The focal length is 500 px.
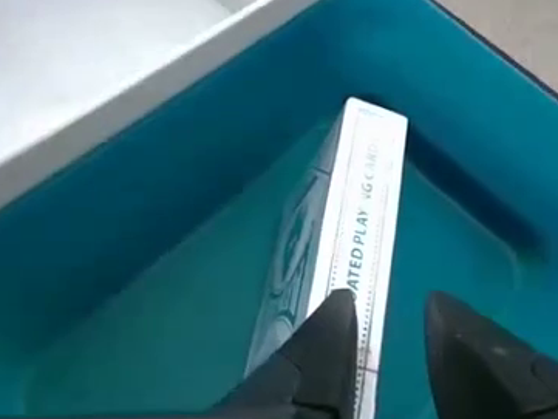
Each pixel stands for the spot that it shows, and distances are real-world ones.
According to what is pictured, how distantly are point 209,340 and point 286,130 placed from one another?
82 mm

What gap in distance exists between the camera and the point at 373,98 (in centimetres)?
19.5

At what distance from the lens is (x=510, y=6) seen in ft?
5.08

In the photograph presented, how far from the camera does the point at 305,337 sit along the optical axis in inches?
3.16

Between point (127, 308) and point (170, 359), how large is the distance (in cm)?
2.2

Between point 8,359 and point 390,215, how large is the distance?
0.383ft

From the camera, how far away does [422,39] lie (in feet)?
0.54

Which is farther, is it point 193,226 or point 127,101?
point 193,226

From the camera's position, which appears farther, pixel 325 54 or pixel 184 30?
pixel 184 30

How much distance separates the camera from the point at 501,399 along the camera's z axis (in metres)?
0.06

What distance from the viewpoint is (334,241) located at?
11.4 cm

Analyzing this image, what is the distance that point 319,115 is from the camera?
0.20 m

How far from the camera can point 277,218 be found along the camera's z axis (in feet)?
0.63

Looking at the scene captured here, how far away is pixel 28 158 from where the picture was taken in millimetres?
112

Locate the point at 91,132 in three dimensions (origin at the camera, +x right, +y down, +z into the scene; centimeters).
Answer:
(-4.2, -1.7, 12.0)

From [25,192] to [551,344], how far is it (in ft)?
0.47

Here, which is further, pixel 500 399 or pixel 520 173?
pixel 520 173

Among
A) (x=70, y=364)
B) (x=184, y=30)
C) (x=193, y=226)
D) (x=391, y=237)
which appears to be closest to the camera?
(x=391, y=237)

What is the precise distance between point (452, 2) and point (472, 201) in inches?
61.30

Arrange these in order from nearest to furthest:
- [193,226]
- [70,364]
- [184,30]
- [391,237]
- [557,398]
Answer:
[557,398] → [391,237] → [70,364] → [193,226] → [184,30]

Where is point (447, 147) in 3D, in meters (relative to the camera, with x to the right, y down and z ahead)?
(0.064, -0.023, 0.185)

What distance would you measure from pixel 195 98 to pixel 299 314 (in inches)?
2.58

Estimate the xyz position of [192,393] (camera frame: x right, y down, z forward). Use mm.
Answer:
(-27, 58, 161)
